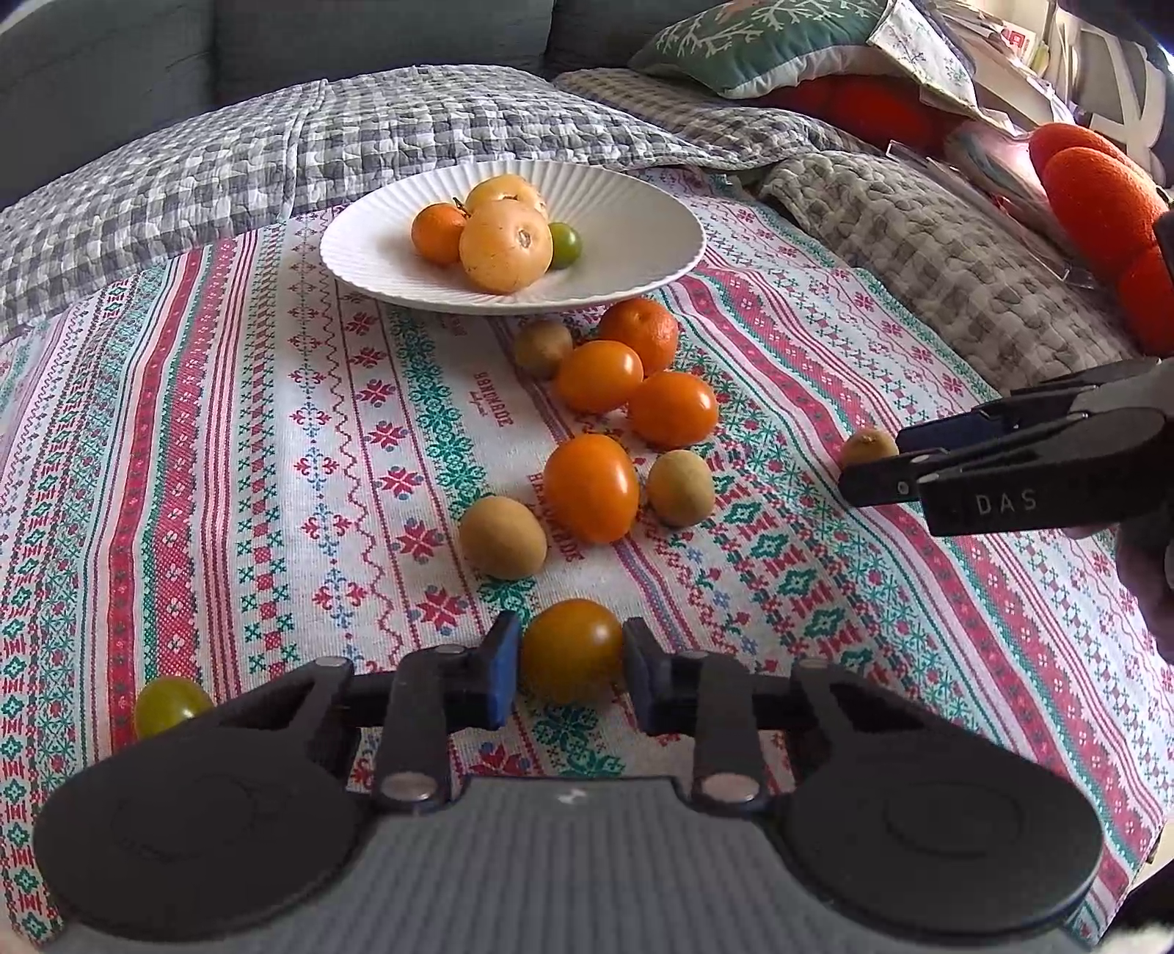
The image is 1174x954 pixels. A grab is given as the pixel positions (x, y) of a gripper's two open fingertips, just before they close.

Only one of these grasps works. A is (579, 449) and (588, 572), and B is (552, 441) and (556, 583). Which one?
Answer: A

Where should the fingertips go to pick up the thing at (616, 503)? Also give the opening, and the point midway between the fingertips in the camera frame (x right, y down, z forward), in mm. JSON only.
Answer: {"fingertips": [[591, 600], [596, 430]], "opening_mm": 76, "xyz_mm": [8, 1, 195]}

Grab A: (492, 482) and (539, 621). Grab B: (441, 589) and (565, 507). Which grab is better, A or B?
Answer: A

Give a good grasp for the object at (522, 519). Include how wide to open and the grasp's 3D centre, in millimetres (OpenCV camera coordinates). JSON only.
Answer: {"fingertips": [[444, 513], [574, 583]], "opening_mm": 53, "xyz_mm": [-22, 15, 184]}

